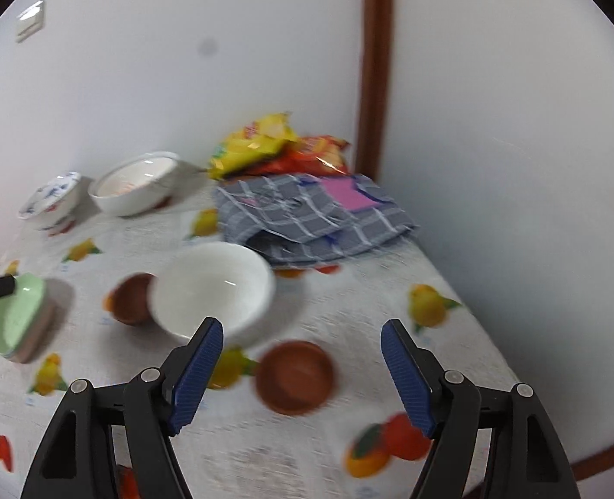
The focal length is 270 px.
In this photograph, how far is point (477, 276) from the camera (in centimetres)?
41.4

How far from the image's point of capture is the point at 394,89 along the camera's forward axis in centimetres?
51.3

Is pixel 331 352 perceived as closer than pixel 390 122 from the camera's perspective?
Yes

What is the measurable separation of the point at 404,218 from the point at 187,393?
34.2 centimetres

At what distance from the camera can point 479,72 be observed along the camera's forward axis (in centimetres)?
28.8

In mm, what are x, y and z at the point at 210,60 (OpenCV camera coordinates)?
(-202, -402, 435)

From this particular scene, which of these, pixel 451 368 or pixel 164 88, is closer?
pixel 451 368

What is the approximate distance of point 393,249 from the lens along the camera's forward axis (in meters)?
0.37

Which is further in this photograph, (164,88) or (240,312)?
(164,88)

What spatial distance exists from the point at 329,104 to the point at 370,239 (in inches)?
16.43

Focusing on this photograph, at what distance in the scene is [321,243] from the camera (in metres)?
0.35

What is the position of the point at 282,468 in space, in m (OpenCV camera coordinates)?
(-0.020, 0.183, 0.167)

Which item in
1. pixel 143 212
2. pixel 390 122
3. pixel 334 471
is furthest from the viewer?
pixel 390 122

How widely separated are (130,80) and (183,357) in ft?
2.00

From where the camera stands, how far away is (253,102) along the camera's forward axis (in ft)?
1.73

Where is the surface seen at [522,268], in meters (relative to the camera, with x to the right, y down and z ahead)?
(0.335, 0.029, 0.314)

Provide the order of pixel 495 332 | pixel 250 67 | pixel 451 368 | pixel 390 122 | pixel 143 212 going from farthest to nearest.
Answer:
1. pixel 390 122
2. pixel 250 67
3. pixel 143 212
4. pixel 495 332
5. pixel 451 368

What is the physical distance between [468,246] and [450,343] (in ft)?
0.80

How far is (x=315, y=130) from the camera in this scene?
2.025 ft

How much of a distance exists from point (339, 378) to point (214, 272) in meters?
0.18

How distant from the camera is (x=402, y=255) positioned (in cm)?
36.7

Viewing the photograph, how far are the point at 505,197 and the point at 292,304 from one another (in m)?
0.36

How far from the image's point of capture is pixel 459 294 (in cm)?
46.6
